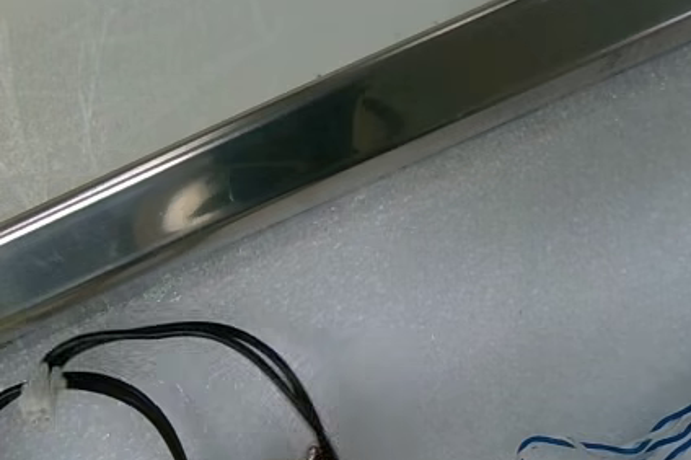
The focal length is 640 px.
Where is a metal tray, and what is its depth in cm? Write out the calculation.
Position in the image: (406, 111)
Endpoints: (368, 60), (406, 143)
Apparent size = sqrt((406 - 368)^2 + (143 - 60)^2) = 91 px
Physical size ≈ 1.1 cm
Depth = focal length * physical size / apparent size = 640 * 1.1 / 91 = 7.7 cm
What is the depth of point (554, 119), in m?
0.11
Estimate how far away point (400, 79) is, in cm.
8.2
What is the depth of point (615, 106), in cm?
11.4
